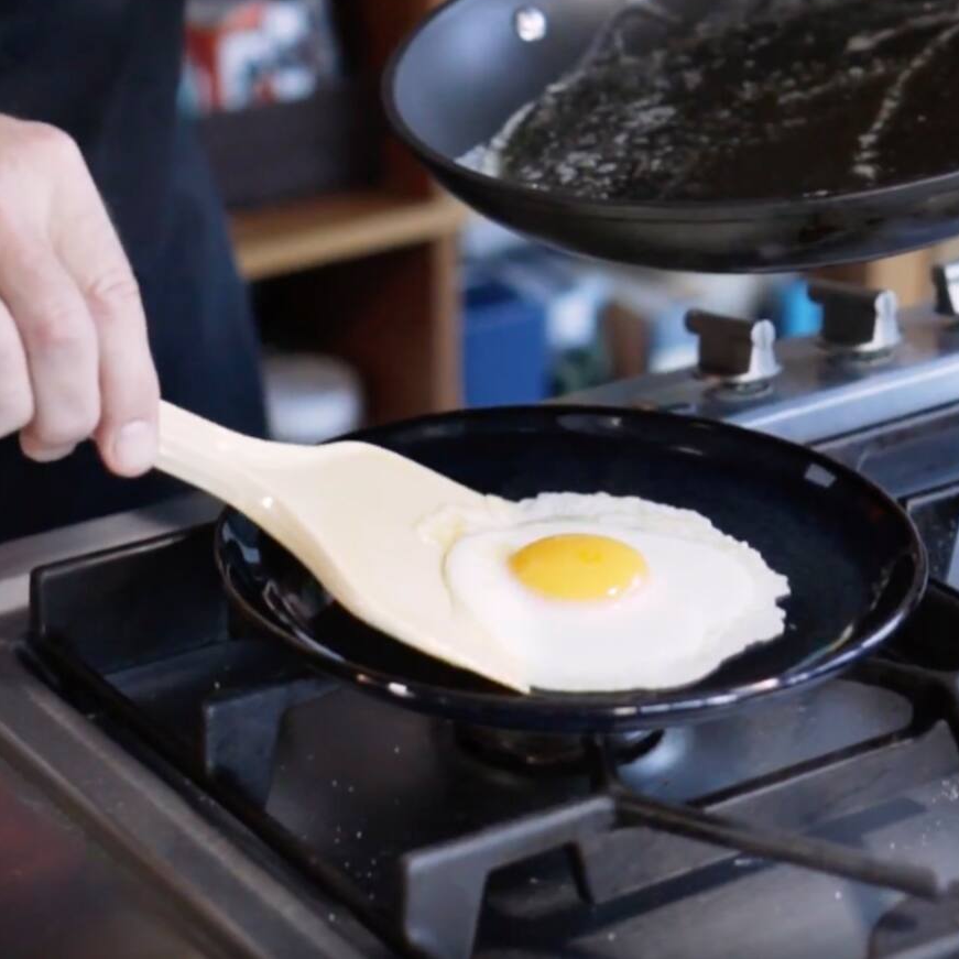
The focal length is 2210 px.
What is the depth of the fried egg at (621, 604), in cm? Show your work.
Endpoints: (447, 586), (789, 586)
True span ≈ 12.1 cm
Span in the image = 789 − 447 = 342 px
Depth = focal length × true span / span in the image = 2210 × 12.1 / 342 = 78.2 cm
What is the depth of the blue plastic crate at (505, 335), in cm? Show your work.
Endpoints: (494, 279), (494, 406)
True span ≈ 12.4 cm
Span in the image = 406 − 279 = 127 px
Depth = focal length × true span / span in the image = 2210 × 12.4 / 127 = 215.8 cm
